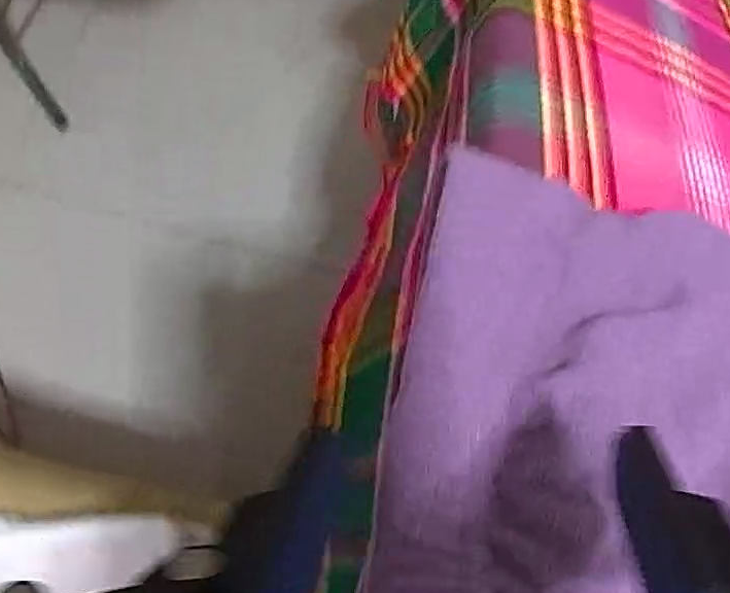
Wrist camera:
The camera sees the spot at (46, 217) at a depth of 851 millimetres.
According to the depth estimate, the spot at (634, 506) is 92 millimetres from the camera.
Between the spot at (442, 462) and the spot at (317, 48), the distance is 1117 millimetres.
